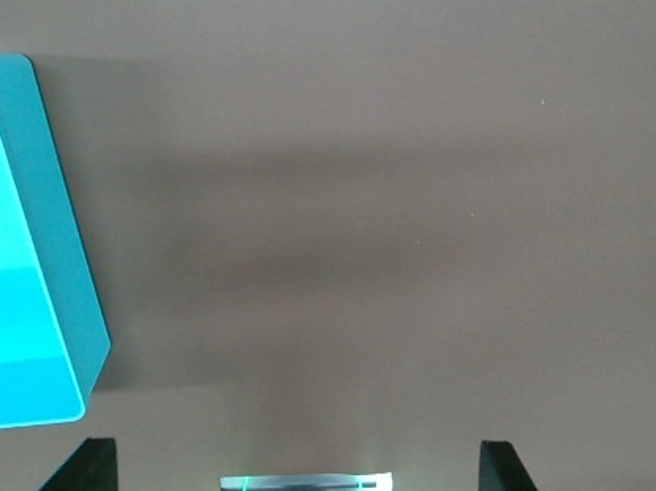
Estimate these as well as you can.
**Question:** Need depth of the spot at (214, 416) from the camera.
**Answer:** 676 millimetres

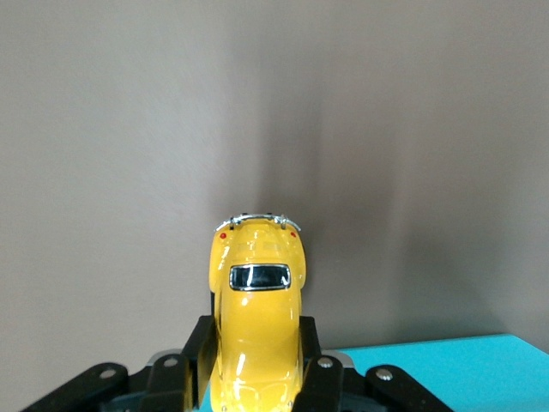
**Question:** Need depth of the spot at (512, 389) from the camera.
**Answer:** 240 millimetres

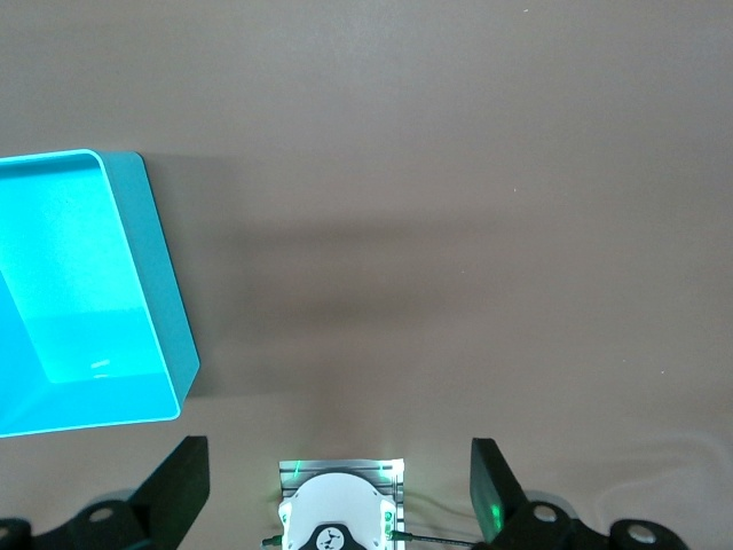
**Question:** Need depth of the spot at (62, 253) from the camera.
**Answer:** 566 millimetres

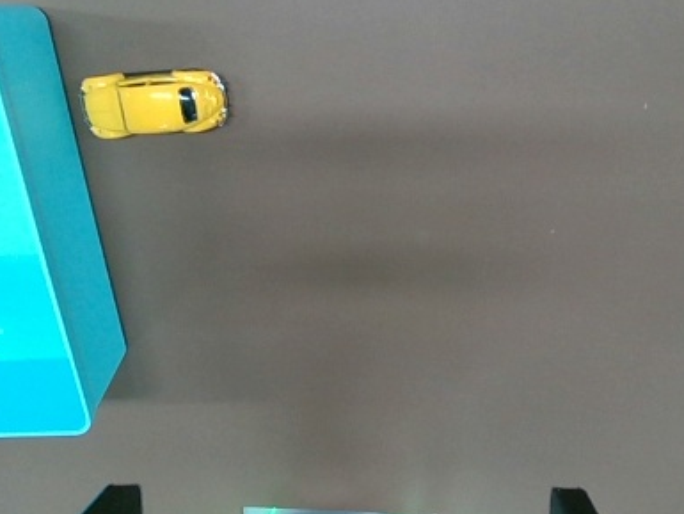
**Question:** Need depth of the spot at (212, 392) from the camera.
**Answer:** 650 millimetres

